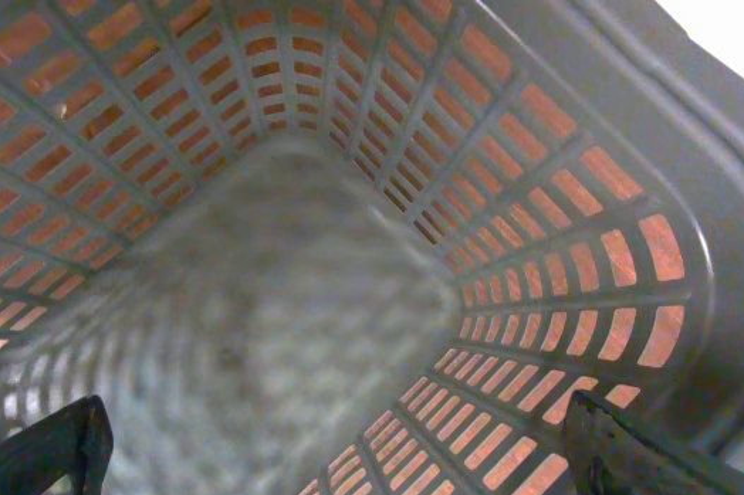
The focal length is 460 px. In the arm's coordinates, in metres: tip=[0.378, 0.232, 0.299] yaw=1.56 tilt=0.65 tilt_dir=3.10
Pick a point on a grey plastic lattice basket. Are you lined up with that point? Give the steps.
Grey plastic lattice basket: at (148, 257)
Spot straight below the gripper: (330, 366)
Error right in the picture ≈ -0.152 m
Error up in the picture ≈ 0.086 m
Picture right, in the arm's axes = (cos(yaw), sin(yaw)) = (cos(1.56), sin(1.56)) = (0.011, 1.000)
Picture up, in the arm's axes = (-sin(yaw), cos(yaw)) = (-1.000, 0.011)
Move = error right × picture right + error up × picture up = -0.152 × (0.011, 1.000) + 0.086 × (-1.000, 0.011) = (-0.088, -0.151) m
Target = tip + move = (0.378, 0.232) + (-0.088, -0.151) = (0.290, 0.081) m
Distance to move = √((-0.088)² + (-0.151)²) = 0.175 m
Lined up (within 0.02 m)? 0.175 ≥ 0.02, so no
